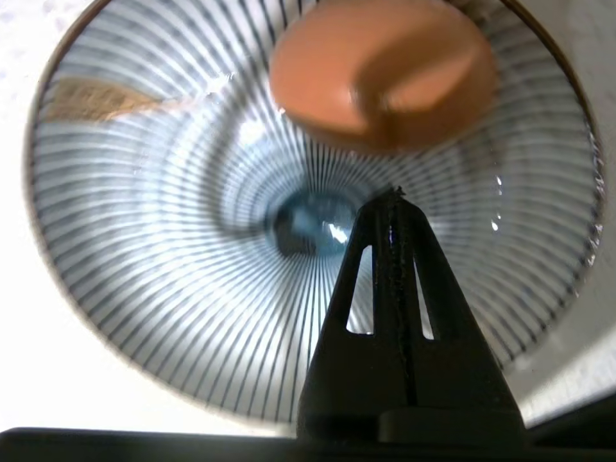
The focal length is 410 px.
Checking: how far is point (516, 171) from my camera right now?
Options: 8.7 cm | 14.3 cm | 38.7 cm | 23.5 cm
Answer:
14.3 cm
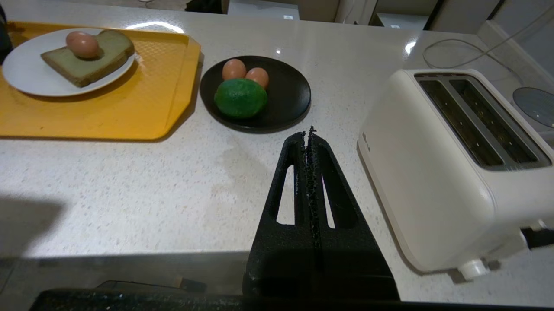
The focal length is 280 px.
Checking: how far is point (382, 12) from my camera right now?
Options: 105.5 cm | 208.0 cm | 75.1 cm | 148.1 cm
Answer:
208.0 cm
